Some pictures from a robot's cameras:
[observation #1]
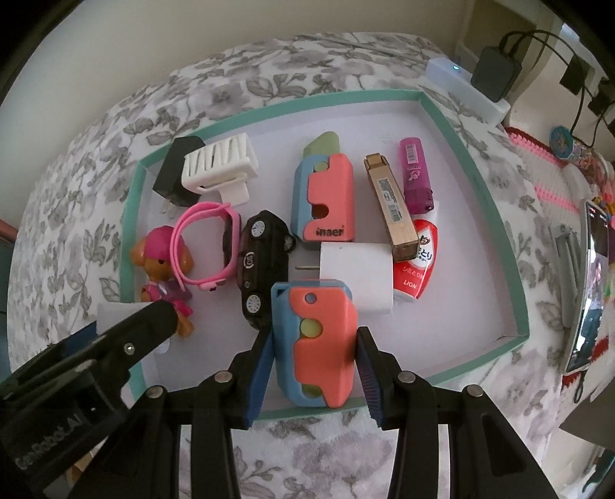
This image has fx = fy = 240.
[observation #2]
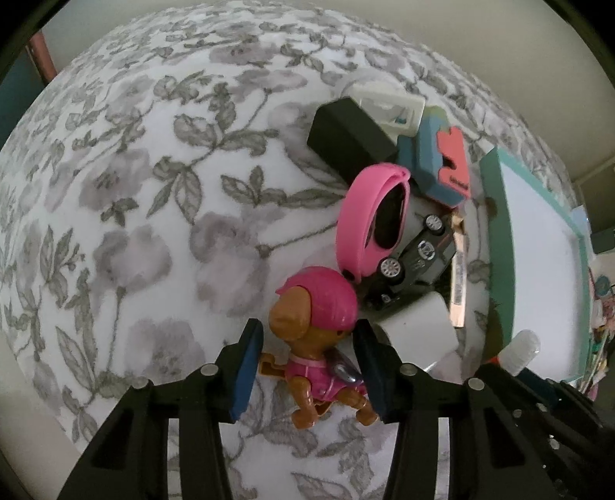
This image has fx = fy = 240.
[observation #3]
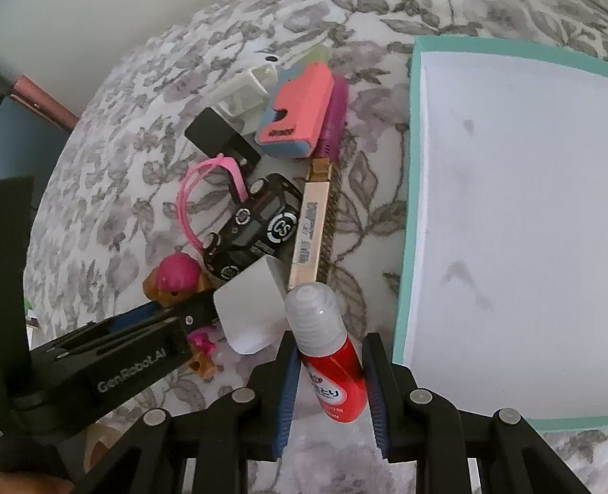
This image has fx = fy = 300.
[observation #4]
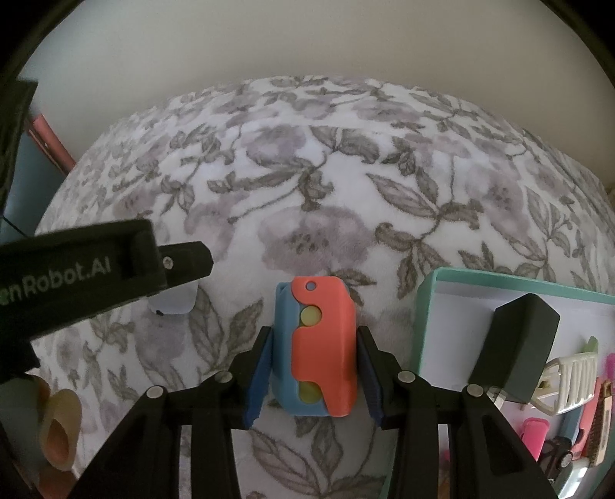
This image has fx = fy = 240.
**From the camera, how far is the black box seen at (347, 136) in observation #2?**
About 12.5 centimetres.

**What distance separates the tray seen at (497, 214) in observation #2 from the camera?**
Roughly 15.6 centimetres from the viewpoint.

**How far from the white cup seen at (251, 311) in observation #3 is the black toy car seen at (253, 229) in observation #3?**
Around 4.4 centimetres.

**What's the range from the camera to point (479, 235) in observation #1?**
15.0 centimetres from the camera.

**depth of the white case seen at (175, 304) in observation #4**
The depth is 12.8 centimetres.

